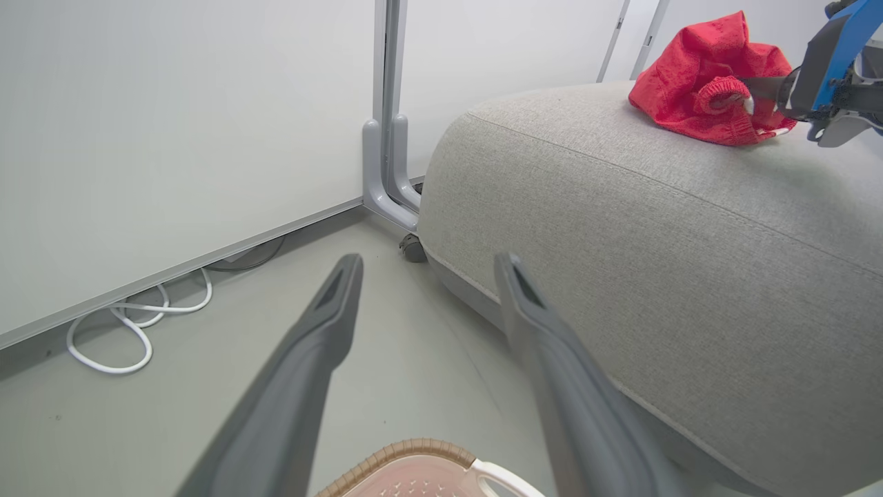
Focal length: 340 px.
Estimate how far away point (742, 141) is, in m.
0.329
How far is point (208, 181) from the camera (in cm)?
48.3
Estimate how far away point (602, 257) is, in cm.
33.9
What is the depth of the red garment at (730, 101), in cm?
36.2
